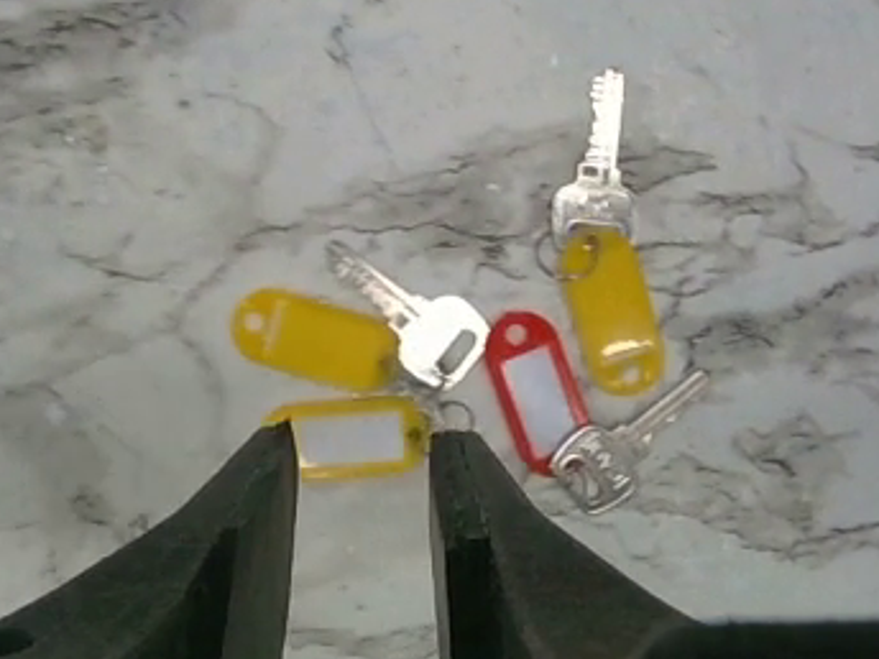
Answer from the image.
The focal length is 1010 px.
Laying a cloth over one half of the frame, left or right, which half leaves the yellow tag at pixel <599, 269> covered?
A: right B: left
A: right
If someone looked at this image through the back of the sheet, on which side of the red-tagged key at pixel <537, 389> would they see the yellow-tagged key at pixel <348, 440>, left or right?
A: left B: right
B: right
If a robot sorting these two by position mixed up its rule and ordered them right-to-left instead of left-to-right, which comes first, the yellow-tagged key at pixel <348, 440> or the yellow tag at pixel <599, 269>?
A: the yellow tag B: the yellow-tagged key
A: the yellow tag
